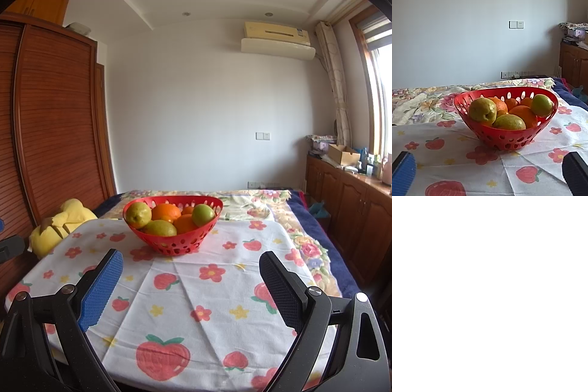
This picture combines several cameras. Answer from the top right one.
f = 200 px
### Quick check: width of the green apple seen at (542, 105)?
1. 5 centimeters
2. 1 centimeter
3. 2 centimeters
1. 5 centimeters

### Pick the farther one: the green apple seen at (542, 105) or the yellow-green pear seen at (482, 110).
1. the yellow-green pear
2. the green apple
2. the green apple

